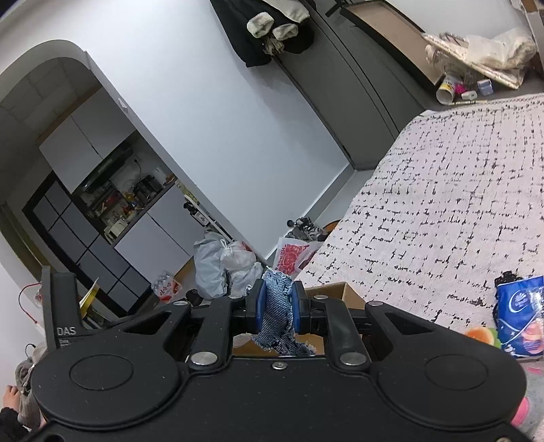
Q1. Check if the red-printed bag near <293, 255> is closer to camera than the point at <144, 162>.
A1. yes

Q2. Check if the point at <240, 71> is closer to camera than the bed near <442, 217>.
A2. no

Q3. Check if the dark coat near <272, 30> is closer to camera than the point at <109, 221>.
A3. yes

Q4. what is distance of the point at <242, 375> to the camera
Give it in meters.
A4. about 0.051 meters

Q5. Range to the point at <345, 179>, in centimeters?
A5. about 168.3 centimeters

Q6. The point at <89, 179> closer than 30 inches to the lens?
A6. no

